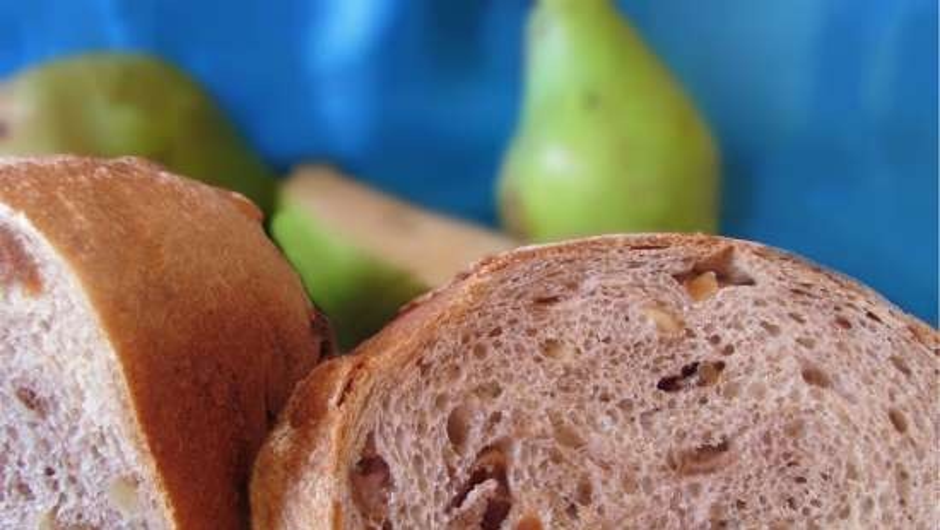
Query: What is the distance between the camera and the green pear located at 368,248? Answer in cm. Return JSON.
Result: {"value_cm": 53.7}
